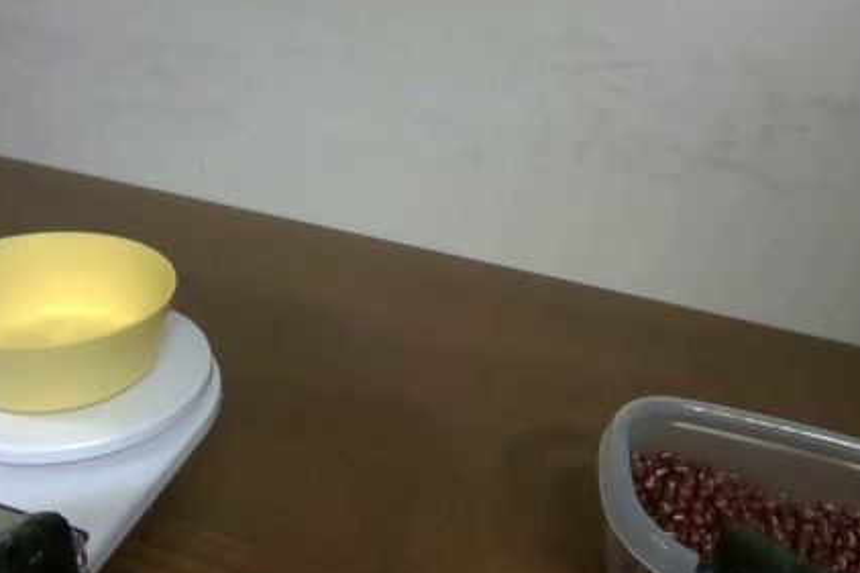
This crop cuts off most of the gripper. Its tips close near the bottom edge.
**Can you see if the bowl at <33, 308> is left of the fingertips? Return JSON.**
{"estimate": true}

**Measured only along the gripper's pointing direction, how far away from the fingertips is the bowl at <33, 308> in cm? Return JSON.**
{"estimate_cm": 26.1}

